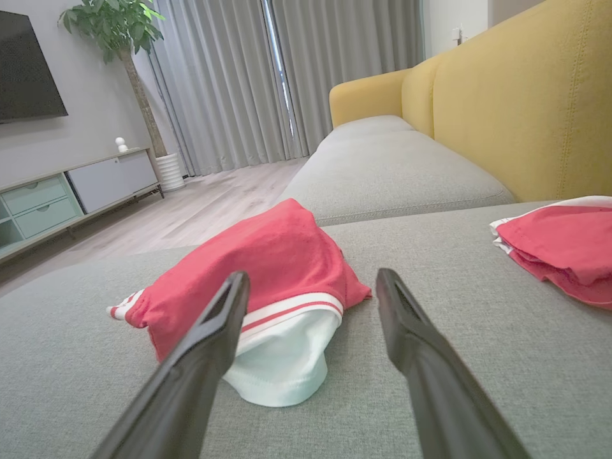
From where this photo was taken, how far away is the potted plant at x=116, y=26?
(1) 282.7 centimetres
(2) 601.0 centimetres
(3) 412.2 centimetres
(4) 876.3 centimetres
(1)

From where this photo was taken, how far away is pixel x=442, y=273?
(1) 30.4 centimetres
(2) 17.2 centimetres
(1)

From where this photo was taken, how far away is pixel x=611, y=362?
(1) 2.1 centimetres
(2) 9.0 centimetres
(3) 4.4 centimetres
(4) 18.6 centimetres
(4)

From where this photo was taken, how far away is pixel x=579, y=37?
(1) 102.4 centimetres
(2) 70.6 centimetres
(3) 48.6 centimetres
(3)

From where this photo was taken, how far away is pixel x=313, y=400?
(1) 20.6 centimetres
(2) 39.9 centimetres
(1)

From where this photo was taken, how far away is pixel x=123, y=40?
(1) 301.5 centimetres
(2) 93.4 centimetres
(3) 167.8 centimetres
(1)

